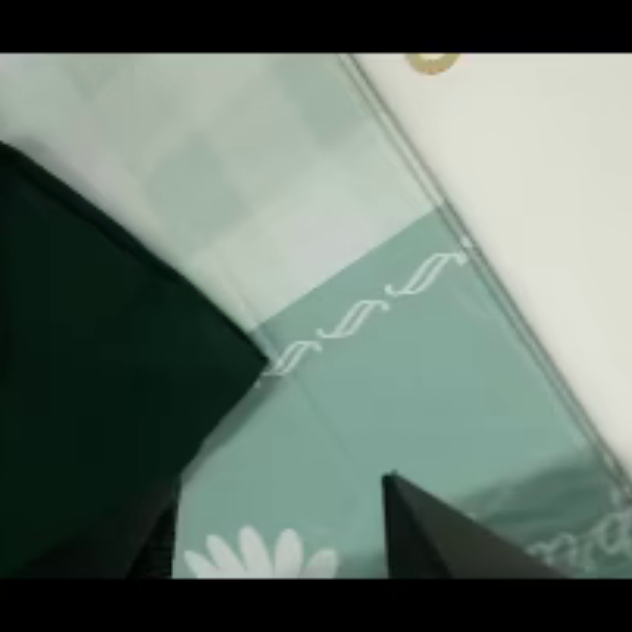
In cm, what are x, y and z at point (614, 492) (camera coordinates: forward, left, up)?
(27.4, -11.2, -6.7)

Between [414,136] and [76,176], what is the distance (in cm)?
15.8

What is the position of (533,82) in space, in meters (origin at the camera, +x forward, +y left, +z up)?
(0.266, -0.077, 0.083)

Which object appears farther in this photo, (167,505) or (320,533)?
(320,533)

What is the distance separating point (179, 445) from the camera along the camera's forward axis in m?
0.35

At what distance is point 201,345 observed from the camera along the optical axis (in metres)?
0.33

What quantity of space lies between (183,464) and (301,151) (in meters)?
0.16

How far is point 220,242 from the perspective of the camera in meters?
0.32

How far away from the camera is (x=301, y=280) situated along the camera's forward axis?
1.014 ft

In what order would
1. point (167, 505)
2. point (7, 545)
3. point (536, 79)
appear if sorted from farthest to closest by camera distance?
point (7, 545)
point (536, 79)
point (167, 505)

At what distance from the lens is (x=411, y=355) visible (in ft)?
0.98

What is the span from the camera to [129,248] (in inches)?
13.14

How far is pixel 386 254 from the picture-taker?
0.29m

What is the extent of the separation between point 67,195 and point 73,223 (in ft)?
0.04

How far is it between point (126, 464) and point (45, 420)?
0.171ft

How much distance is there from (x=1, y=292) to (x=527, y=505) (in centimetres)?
27.2

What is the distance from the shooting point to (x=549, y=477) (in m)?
0.29

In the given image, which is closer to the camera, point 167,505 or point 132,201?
point 167,505

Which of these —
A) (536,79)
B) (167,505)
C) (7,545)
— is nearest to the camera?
(167,505)

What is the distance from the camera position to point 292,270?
310mm

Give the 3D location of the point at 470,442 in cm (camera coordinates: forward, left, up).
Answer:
(29.6, -6.4, -5.2)

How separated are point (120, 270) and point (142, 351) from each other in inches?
1.58
